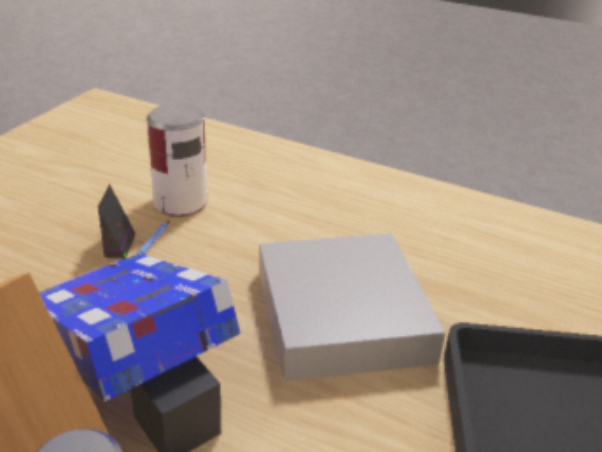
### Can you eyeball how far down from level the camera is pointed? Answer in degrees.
35

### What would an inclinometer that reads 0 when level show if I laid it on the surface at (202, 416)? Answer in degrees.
90

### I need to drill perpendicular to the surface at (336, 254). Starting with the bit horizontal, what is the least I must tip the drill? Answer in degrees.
90

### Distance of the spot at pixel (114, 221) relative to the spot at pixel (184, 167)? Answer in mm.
100

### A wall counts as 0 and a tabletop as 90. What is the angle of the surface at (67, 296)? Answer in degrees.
65

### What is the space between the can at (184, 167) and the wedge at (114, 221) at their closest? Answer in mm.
45

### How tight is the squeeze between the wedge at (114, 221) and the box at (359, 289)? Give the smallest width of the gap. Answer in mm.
146

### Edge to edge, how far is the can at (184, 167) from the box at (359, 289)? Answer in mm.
132

